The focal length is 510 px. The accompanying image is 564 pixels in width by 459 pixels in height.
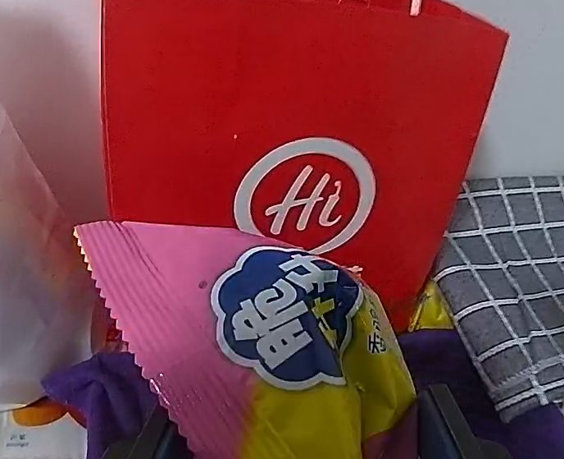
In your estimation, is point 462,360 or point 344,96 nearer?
point 344,96

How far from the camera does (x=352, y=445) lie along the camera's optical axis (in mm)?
90

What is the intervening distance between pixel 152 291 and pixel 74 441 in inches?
10.05

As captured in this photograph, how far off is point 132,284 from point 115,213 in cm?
16.8

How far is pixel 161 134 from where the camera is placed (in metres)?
0.25

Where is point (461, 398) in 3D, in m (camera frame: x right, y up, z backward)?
(0.140, -0.131, -0.361)

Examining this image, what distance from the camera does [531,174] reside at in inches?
19.43

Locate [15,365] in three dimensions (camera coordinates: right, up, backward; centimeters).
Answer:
(-16.8, -8.2, -27.6)

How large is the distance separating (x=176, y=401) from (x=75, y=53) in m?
0.29

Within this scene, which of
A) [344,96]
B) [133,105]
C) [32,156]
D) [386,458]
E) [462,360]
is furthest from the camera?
[462,360]

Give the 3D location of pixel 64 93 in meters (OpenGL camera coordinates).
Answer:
(-0.152, 0.097, -0.321)

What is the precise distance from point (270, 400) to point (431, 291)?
0.34m

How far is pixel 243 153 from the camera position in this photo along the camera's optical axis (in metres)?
0.26

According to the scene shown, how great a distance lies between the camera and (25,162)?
0.923ft

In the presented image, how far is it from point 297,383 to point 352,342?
19 mm

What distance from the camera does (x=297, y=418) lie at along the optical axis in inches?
3.56

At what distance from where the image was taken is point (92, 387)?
0.983 ft

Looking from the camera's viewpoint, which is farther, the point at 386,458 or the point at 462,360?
the point at 462,360

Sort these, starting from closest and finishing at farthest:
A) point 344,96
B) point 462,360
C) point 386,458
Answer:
point 386,458, point 344,96, point 462,360

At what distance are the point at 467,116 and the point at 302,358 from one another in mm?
239

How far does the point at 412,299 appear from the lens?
1.241 feet

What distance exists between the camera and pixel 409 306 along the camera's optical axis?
384 mm

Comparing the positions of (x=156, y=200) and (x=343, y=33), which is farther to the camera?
(x=156, y=200)
